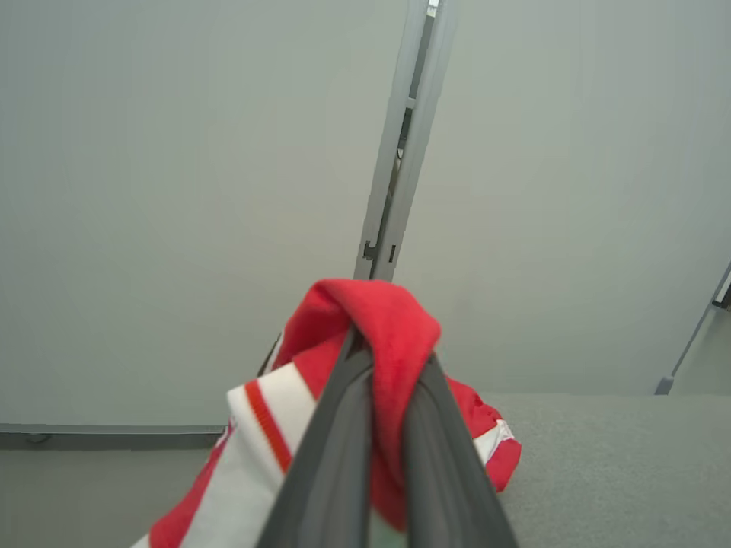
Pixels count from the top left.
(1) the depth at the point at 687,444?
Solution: approx. 49.9 cm
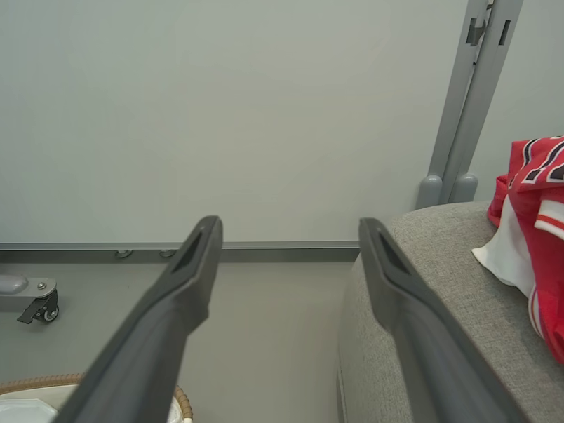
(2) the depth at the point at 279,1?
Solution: approx. 47.2 cm
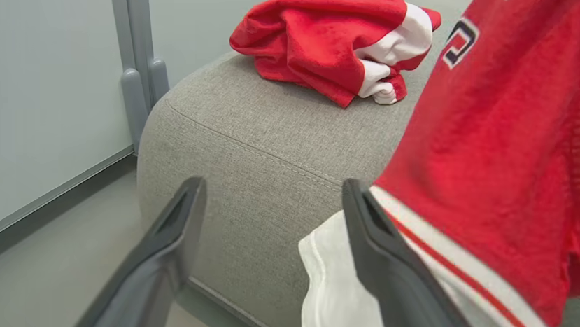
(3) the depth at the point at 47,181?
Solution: approx. 53.6 cm
